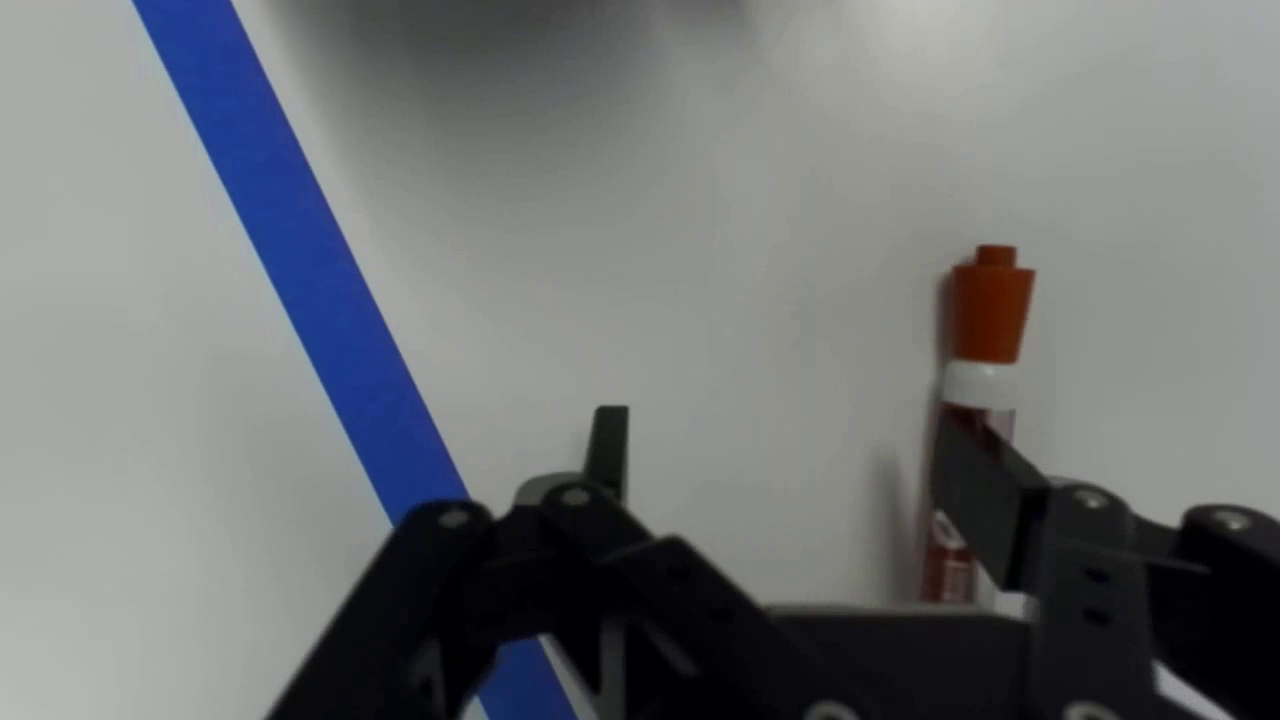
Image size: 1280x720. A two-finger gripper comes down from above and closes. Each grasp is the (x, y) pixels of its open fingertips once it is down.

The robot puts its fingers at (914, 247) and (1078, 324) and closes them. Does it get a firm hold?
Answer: Yes

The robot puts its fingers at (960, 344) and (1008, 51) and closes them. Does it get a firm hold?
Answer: No

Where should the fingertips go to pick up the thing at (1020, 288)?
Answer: [[963, 465], [1009, 187]]

